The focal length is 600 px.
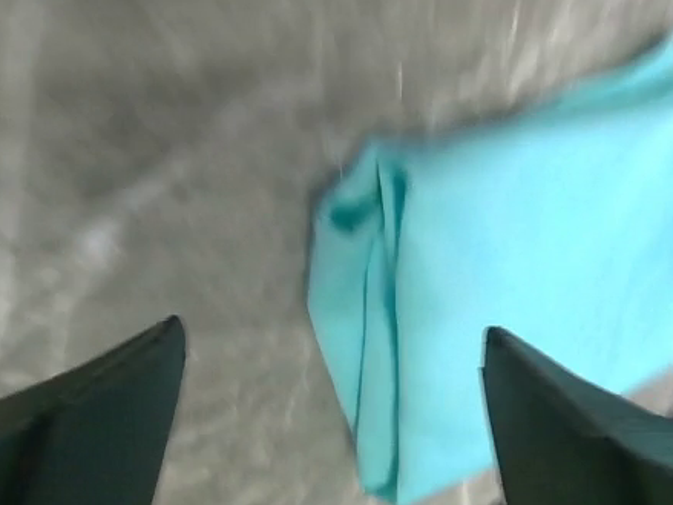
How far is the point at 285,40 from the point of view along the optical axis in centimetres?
19.9

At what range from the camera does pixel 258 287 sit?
0.238 m

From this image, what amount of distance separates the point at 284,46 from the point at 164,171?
2.23 inches

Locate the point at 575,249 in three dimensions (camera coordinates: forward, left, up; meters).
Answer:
(0.277, -0.112, 0.001)

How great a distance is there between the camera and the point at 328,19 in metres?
0.203

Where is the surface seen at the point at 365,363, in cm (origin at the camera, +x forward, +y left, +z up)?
(26.3, -1.3, -4.9)

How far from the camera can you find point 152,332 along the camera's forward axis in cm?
13.4

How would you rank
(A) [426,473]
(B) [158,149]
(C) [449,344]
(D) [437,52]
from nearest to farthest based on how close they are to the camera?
(B) [158,149]
(D) [437,52]
(C) [449,344]
(A) [426,473]

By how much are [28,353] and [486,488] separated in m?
0.324

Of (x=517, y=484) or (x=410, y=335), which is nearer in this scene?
(x=517, y=484)

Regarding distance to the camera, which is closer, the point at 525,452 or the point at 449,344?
the point at 525,452

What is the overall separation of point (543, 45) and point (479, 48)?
0.036m

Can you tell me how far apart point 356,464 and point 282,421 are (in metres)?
0.067

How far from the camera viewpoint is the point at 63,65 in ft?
0.560

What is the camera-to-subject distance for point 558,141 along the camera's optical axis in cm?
25.2

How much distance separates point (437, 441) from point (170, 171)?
171 millimetres

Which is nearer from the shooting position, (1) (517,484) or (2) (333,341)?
(1) (517,484)

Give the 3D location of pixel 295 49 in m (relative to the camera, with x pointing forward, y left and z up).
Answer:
(0.202, 0.014, 0.067)

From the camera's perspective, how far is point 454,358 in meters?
0.261

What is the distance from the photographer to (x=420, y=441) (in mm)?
272

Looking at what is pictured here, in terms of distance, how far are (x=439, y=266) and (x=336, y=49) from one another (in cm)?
9.0

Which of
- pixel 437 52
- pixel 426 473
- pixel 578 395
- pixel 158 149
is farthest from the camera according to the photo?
pixel 426 473

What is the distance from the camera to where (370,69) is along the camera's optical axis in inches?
8.61
